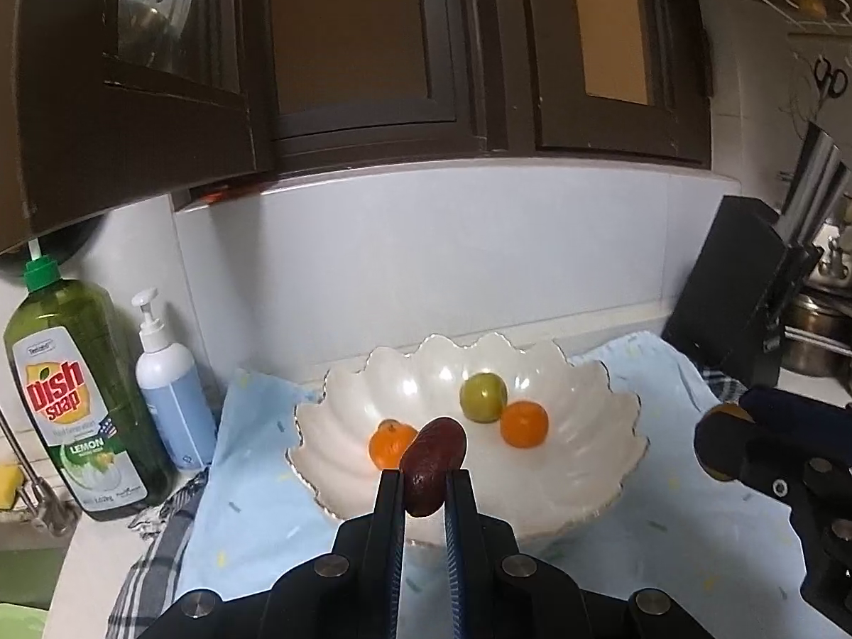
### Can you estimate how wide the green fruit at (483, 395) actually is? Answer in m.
My estimate is 0.046 m.

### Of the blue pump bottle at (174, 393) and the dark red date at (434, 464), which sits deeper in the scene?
The blue pump bottle, it's more distant.

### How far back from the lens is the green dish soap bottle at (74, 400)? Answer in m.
Looks like 0.278 m.

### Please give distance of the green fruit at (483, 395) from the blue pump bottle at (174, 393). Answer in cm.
28.9 cm

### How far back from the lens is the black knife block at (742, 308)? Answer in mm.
Maybe 405 mm.

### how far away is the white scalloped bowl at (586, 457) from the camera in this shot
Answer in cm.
Around 35.0 cm.

